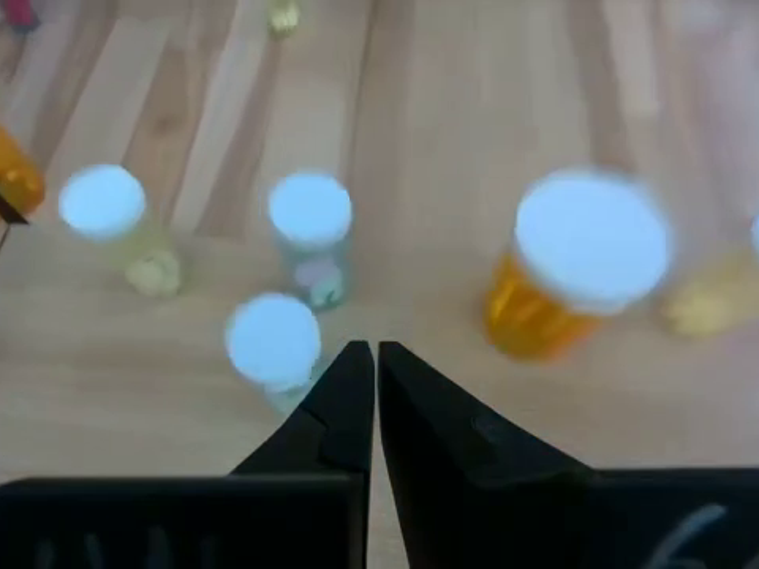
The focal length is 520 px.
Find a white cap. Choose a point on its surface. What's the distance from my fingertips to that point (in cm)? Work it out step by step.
Where the fingertips would meet: at (382, 368), depth ~ 10.9 cm
White cap: at (592, 223), depth ~ 15.1 cm
Ahead = object depth - fingertip depth = 15.1 - 10.9 = 4.2 cm
Right of the fingertips ~ 6.6 cm
Down from the fingertips ~ -3.5 cm
Straight-line distance = sqrt(ahead**2 + right**2 + down**2) = sqrt(4.2**2 + 6.6**2 + (-3.5)**2) = 8.6 cm
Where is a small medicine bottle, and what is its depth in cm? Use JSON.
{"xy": [103, 199], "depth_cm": 16.9}
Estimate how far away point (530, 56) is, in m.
0.341
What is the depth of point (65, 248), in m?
0.234
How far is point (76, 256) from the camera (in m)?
0.231
